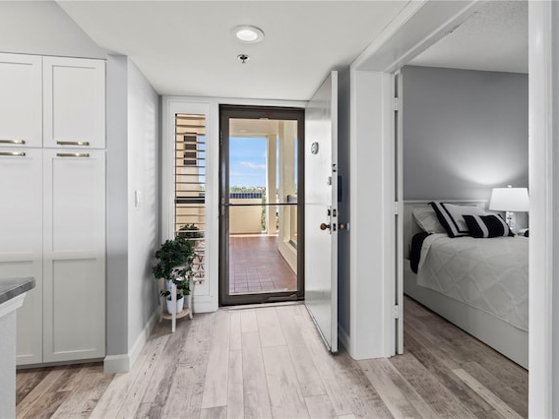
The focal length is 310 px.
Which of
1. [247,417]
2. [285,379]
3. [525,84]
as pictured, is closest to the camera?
[247,417]

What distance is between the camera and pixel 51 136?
208cm

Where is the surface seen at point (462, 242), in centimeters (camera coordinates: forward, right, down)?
(297, 178, 32)

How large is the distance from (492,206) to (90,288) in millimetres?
4268

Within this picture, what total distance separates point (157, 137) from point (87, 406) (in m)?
2.23

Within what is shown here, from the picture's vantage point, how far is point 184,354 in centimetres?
233

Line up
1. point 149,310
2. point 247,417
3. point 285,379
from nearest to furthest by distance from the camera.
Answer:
point 247,417, point 285,379, point 149,310

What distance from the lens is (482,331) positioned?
8.17 feet

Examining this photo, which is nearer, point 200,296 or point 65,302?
point 65,302

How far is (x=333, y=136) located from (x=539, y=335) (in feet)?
5.37

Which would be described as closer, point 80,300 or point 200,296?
point 80,300

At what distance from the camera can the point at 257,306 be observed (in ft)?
10.7

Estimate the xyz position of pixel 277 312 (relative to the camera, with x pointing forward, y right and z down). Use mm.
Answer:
(3121, -25, 1049)

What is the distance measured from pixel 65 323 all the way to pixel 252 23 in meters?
2.31

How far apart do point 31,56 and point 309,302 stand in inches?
114

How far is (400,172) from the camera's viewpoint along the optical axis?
7.52ft

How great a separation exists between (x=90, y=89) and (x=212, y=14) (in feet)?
3.56

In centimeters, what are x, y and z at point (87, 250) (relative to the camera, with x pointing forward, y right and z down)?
(214, -134, 28)

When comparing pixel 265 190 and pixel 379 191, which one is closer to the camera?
pixel 379 191

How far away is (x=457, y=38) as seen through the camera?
313 cm

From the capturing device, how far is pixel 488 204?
13.1ft

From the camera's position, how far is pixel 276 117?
3.30 m

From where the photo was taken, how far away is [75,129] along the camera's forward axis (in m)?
2.10
